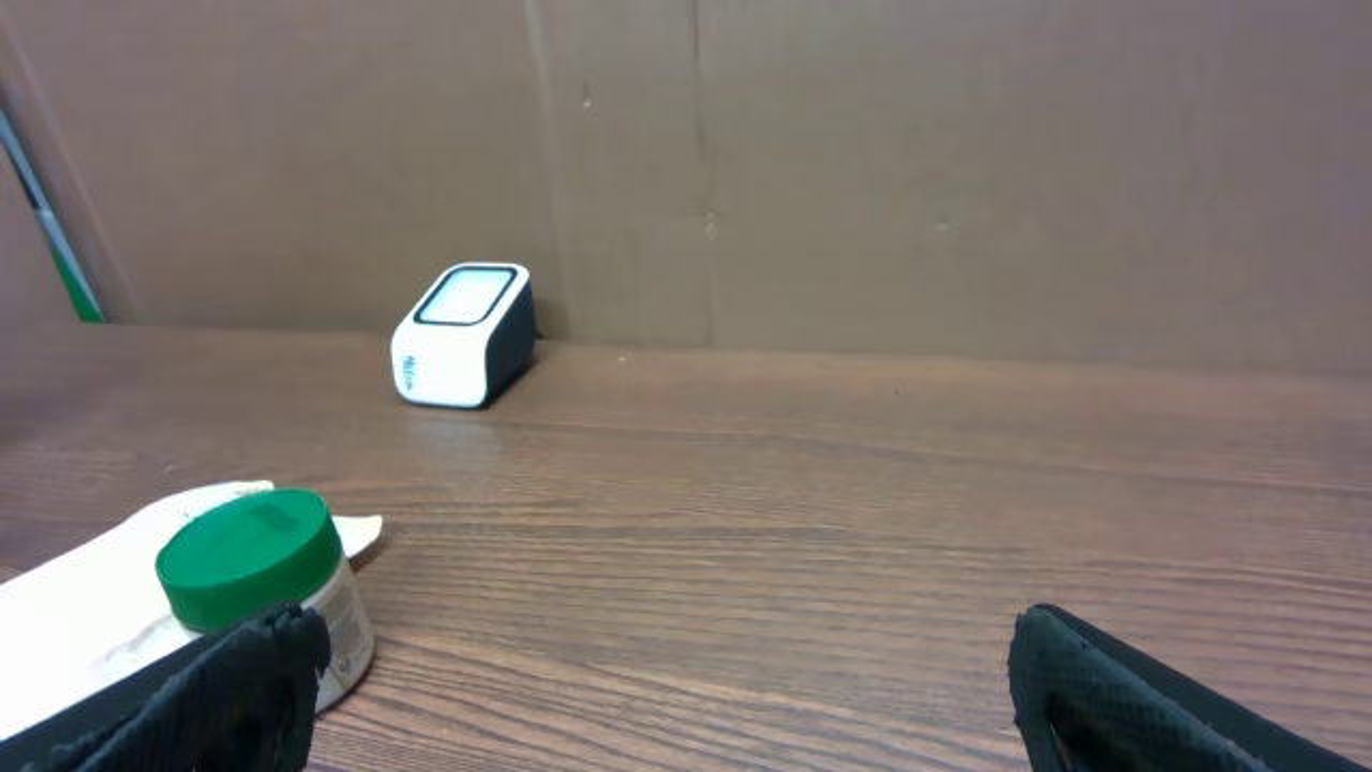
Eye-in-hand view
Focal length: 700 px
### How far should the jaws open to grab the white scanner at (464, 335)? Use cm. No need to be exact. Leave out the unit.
12

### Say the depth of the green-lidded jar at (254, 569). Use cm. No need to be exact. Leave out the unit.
27

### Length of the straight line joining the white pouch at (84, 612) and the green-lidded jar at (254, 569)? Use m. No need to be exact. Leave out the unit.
0.13

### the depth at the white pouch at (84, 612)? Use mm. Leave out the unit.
330

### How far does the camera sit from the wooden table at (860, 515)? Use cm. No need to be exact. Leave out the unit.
41

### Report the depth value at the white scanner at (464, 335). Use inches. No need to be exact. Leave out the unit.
22

